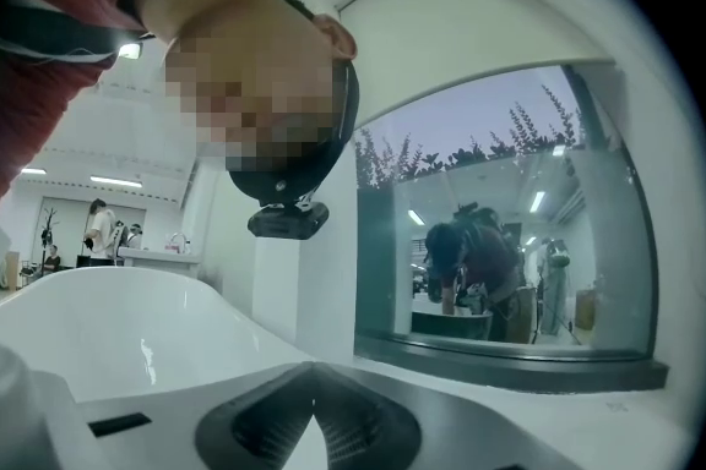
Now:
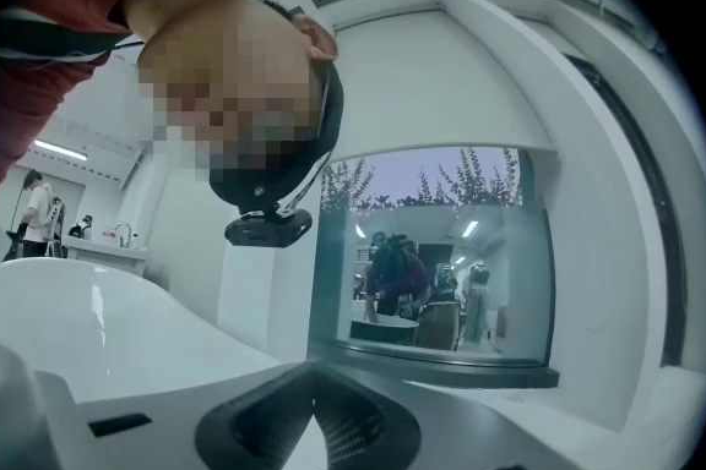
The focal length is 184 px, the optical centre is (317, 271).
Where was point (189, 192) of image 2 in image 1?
[233, 197]
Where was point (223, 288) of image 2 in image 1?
[256, 276]
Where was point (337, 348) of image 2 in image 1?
[394, 343]
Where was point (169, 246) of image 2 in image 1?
[221, 249]
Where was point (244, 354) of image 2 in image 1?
[270, 346]
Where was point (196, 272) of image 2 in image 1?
[244, 269]
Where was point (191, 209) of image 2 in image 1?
[236, 211]
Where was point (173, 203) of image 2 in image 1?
[222, 210]
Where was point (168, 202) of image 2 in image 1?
[218, 210]
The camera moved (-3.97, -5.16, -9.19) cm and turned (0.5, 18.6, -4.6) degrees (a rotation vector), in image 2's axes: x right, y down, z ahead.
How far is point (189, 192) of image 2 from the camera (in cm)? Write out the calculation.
In image 1: (233, 197)
Lens distortion: too large to triangulate
Depth ≈ 108.5 cm
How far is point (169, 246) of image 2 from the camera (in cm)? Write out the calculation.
In image 1: (221, 249)
Lens distortion: too large to triangulate
Depth ≈ 110.0 cm
